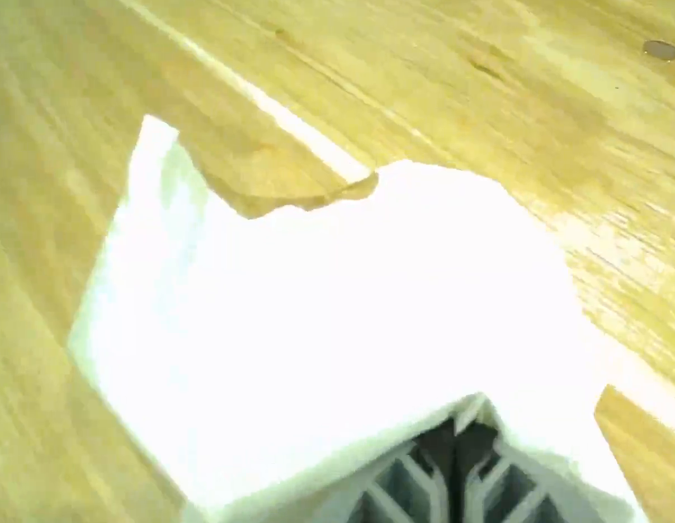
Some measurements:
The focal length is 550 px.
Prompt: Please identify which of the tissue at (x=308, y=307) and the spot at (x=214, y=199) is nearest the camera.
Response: the tissue at (x=308, y=307)

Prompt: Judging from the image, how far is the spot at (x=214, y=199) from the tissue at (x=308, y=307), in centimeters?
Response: 5.5cm

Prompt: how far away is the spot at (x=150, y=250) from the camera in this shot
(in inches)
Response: 6.1in

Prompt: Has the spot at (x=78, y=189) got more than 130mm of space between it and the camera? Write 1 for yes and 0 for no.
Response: 1

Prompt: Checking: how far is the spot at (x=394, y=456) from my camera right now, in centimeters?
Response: 9.8cm

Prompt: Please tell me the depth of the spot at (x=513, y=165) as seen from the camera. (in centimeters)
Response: 16.7cm

